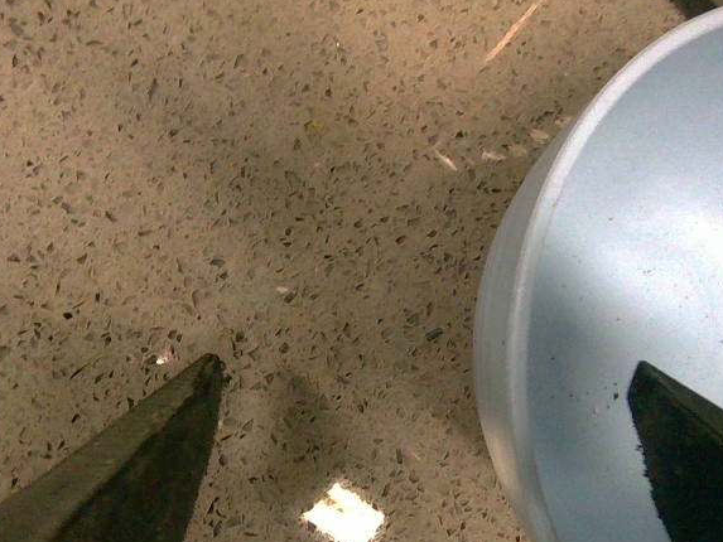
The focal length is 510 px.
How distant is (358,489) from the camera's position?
11.9 cm

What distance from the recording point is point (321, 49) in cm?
12.5

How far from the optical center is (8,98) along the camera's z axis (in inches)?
4.27

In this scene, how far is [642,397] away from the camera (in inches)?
3.70

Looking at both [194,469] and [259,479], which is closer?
[194,469]

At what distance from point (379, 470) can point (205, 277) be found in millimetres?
62

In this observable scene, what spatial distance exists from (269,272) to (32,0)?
0.078 m

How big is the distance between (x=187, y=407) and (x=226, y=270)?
4.1cm

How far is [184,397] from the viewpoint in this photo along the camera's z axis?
8.4cm

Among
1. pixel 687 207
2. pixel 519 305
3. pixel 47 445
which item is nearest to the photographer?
pixel 519 305

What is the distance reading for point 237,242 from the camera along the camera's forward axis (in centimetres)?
11.7

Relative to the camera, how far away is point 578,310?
0.133 meters

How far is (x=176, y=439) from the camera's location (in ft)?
0.257

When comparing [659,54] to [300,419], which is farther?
[300,419]

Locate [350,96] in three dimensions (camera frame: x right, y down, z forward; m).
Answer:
(-0.003, -0.043, 0.126)

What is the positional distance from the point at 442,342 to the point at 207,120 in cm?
7.7

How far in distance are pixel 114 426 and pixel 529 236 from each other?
0.068m

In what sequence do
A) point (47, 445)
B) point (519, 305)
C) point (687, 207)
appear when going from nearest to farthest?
point (519, 305) → point (47, 445) → point (687, 207)

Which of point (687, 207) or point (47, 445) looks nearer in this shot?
point (47, 445)

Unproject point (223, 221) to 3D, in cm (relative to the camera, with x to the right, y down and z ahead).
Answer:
(-3.1, -1.1, 11.7)

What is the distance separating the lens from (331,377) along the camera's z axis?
0.120 meters

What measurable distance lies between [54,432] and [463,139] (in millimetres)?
117

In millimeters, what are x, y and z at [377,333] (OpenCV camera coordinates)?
(4, 15, 123)
